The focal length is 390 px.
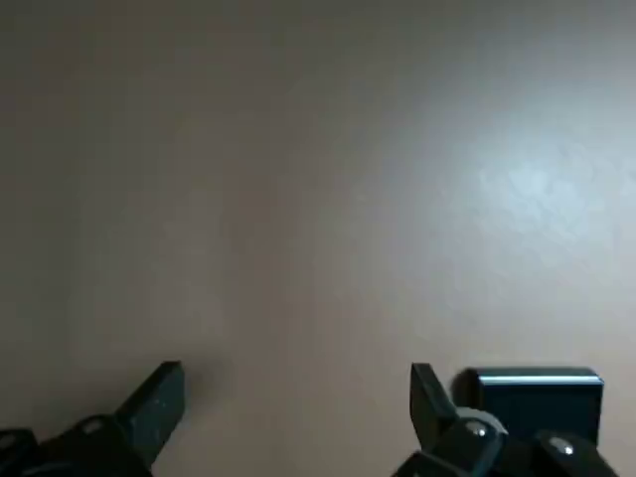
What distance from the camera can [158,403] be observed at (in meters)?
0.118

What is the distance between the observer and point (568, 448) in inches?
3.42

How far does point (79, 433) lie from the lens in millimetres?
94

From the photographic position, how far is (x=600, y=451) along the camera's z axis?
233 millimetres

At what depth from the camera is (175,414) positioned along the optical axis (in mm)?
133

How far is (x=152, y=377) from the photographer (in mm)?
125

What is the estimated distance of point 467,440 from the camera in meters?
0.091

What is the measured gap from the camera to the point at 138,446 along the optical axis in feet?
0.352

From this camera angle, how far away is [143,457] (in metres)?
0.109
